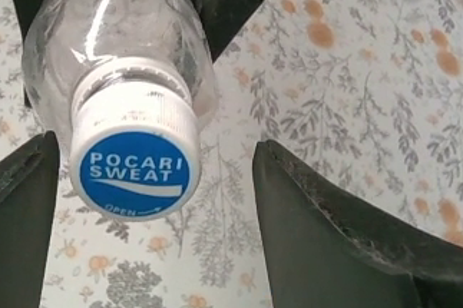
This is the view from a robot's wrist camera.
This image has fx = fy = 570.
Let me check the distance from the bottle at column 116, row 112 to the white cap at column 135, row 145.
0.8 centimeters
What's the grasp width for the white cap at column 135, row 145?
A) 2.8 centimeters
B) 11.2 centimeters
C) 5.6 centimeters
A) 2.8 centimeters
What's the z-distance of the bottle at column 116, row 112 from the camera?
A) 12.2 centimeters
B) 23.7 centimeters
A) 12.2 centimeters
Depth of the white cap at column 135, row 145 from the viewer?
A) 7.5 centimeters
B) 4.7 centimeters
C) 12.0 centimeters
C) 12.0 centimeters
